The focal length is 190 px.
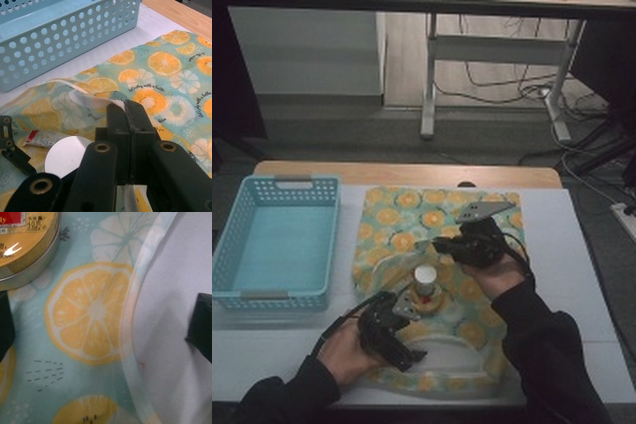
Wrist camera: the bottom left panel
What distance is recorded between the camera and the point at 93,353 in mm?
92

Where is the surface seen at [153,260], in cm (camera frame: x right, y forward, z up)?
(2.6, 11.0, 3.2)

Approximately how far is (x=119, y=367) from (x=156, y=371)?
0.018 meters

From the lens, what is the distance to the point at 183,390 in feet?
0.307

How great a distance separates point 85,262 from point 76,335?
0.040m

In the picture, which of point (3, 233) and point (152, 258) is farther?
point (152, 258)

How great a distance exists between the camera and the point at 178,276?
0.358 ft

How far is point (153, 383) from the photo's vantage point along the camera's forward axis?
9.2cm

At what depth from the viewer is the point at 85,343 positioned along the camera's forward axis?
9.3cm

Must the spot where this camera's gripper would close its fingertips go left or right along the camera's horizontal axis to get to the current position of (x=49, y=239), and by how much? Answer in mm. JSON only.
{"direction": "left", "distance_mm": 21}

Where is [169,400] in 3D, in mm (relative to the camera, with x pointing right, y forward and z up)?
(29, 92, -38)

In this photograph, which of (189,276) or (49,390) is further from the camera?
(189,276)

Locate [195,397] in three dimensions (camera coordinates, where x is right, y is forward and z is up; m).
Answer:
(0.042, 0.094, -0.038)

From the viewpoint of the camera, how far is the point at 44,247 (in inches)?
3.36

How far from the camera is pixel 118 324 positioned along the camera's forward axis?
3.74 inches

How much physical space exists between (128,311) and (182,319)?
0.098ft

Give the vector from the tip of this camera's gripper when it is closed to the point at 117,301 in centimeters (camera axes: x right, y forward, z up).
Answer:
(1.1, -1.2, 0.3)

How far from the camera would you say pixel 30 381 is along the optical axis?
86 mm

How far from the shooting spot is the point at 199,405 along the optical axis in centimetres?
9.3

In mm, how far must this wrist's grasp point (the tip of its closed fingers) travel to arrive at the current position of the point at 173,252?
55

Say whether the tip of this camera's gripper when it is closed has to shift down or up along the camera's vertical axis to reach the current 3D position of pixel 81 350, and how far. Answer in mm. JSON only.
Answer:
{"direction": "down", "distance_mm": 20}

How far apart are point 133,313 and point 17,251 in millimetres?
60

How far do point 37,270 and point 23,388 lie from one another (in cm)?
5.7

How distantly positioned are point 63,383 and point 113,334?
3.3 cm
